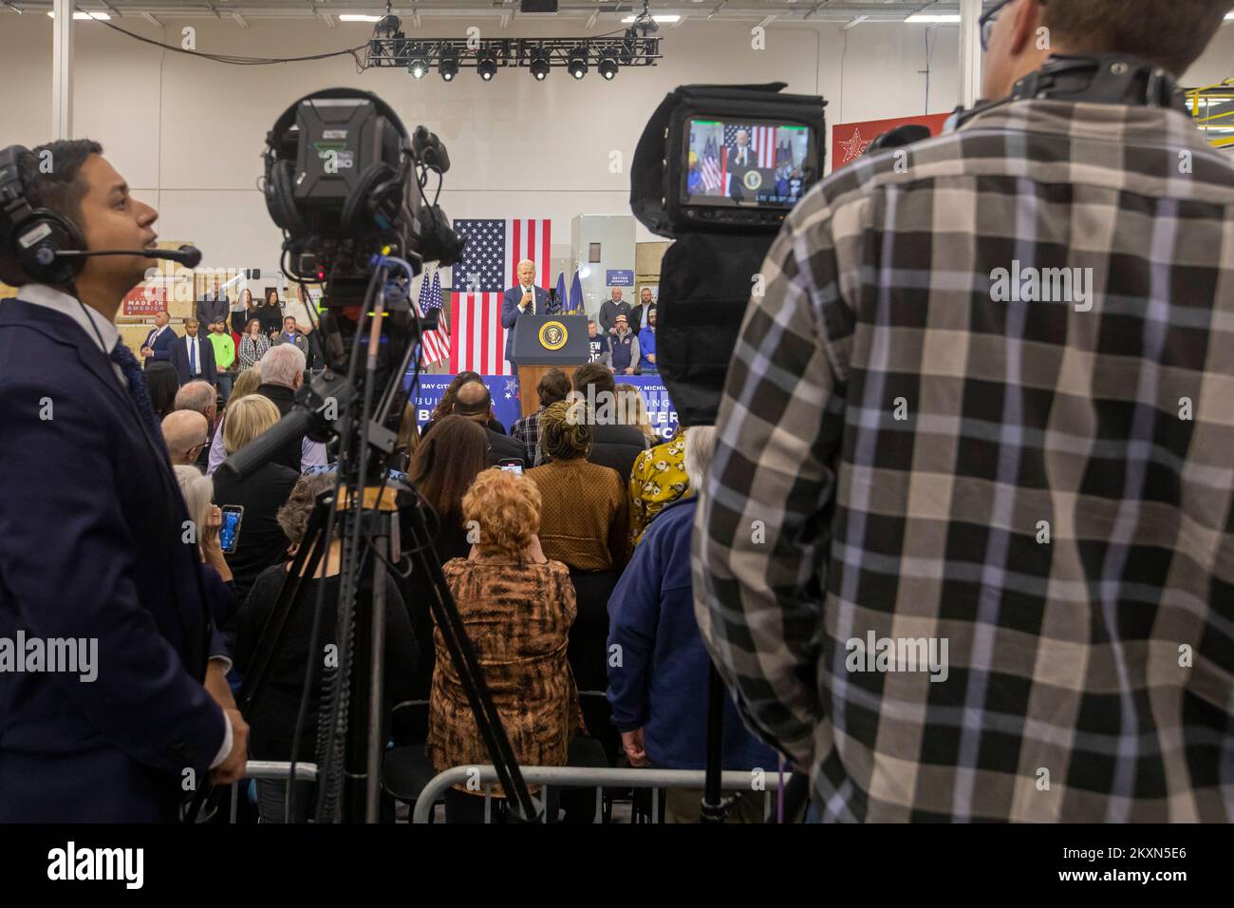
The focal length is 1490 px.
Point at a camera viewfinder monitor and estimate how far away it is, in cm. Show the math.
Position in the image: (745, 164)
Edges: (682, 168), (813, 162)
Apparent size = √((813 - 682)² + (168 - 162)²) = 131 px
Actual size ≈ 16.5 cm
Depth = focal length · actual size / apparent size = 1490 · 16.5 / 131 = 187.7 cm
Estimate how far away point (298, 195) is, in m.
1.925
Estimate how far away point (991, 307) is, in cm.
149.0
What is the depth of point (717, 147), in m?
1.875
